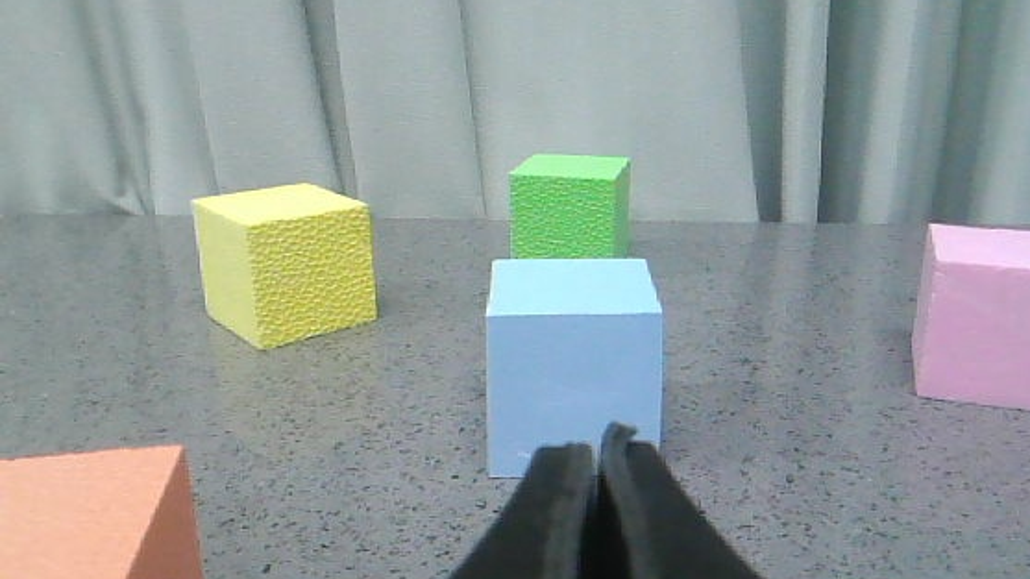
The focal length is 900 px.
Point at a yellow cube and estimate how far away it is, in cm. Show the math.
Location: (285, 254)
Opposite edges: (202, 277), (372, 252)
Size in the image = sqrt((372 - 202)^2 + (277 - 252)^2) = 172 px
Actual size ≈ 8.3 cm
Depth = focal length * actual size / size in the image = 900 * 8.3 / 172 = 43.4 cm
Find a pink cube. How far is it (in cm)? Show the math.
Location: (1008, 300)
Opposite edges: (998, 406), (1021, 232)
Size in the image = sqrt((1021 - 998)^2 + (406 - 232)^2) = 176 px
Actual size ≈ 7.6 cm
Depth = focal length * actual size / size in the image = 900 * 7.6 / 176 = 38.9 cm
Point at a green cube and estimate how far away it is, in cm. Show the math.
Location: (568, 198)
Opposite edges: (511, 206), (627, 206)
Size in the image = 627 - 511 = 116 px
Actual size ≈ 6.7 cm
Depth = focal length * actual size / size in the image = 900 * 6.7 / 116 = 52.0 cm
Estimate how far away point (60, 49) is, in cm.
61.3
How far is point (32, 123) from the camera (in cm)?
62.8
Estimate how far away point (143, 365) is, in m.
0.401
